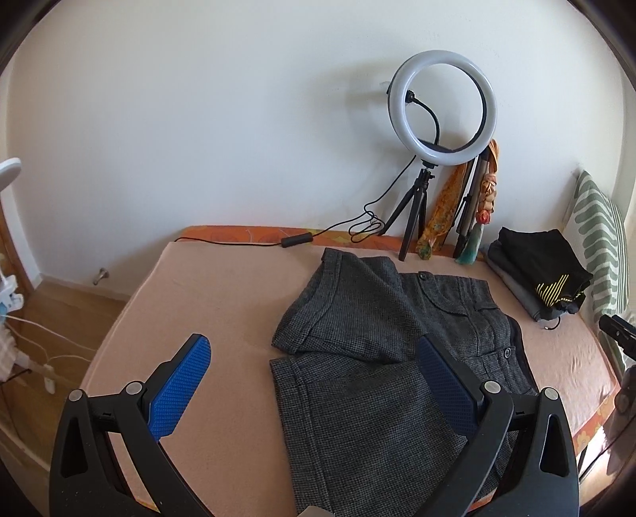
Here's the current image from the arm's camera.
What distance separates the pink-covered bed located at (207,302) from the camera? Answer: 36.9 centimeters.
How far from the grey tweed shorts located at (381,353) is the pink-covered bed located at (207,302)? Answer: 27.7 centimeters.
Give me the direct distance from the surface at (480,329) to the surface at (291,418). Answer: 30.7 centimeters.
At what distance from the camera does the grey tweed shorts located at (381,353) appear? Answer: 27.7 centimeters.
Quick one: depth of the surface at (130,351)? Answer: 26.4 centimeters.
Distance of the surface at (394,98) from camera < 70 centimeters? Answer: Yes.
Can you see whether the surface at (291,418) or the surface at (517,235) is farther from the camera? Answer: The surface at (517,235).
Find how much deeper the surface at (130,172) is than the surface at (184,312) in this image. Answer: 14.0 centimeters.
